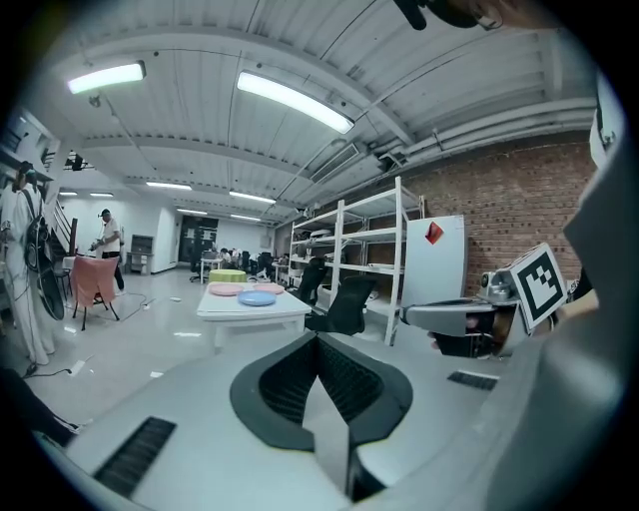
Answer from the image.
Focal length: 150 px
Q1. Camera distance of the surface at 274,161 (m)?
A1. 2.58 metres

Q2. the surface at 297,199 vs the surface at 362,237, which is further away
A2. The surface at 297,199

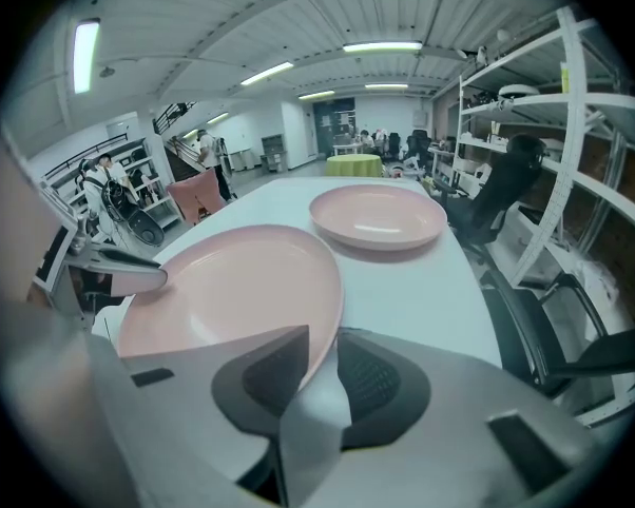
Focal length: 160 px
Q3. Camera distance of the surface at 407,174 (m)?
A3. 1.85 metres

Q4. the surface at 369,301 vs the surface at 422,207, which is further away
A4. The surface at 422,207

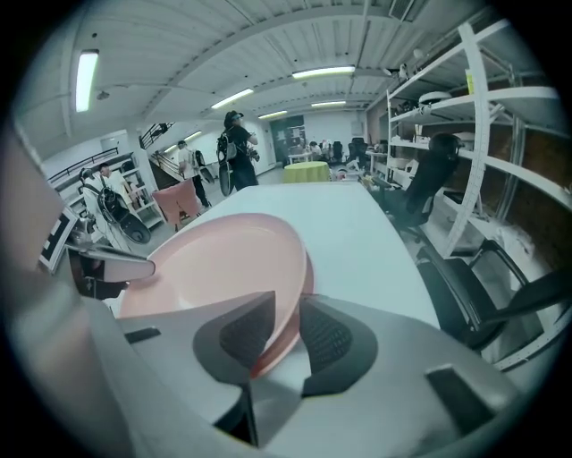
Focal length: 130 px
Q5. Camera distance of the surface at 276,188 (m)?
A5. 0.64 metres

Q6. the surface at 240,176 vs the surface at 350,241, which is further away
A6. The surface at 240,176

